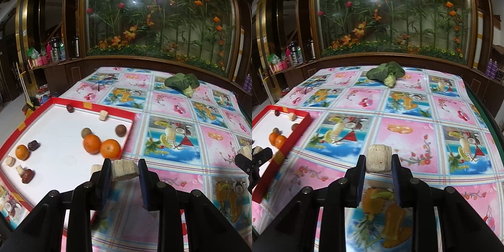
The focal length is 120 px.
1. distance camera the tray located at x=301, y=127
A) 54.6 cm
B) 36.7 cm
C) 16.6 cm
D) 24.7 cm
D) 24.7 cm
2. I'd like the distance from the camera to the fruit-print tablecloth located at x=407, y=134.
A) 11.4 cm
B) 24.3 cm
C) 5.3 cm
B) 24.3 cm
3. Distance from camera to the spot at x=344, y=206: does it exceed 9 cm?
A) No
B) Yes
A) No
4. What is the true 3D distance from the fruit-print tablecloth located at x=407, y=134 to the spot at x=344, y=206?
A) 20.4 cm
B) 42.6 cm
C) 4.7 cm
D) 9.8 cm
A) 20.4 cm
5. Between the spot at x=345, y=96 and the spot at x=306, y=62, which is at greater depth?
A) the spot at x=306, y=62
B) the spot at x=345, y=96
A) the spot at x=306, y=62
6. Would you say the spot at x=388, y=28 lies more than 70 cm from where the camera is?
A) Yes
B) No
A) Yes
7. Depth estimate for the spot at x=331, y=151, please.
A) 15.2 cm
B) 31.1 cm
C) 21.7 cm
C) 21.7 cm
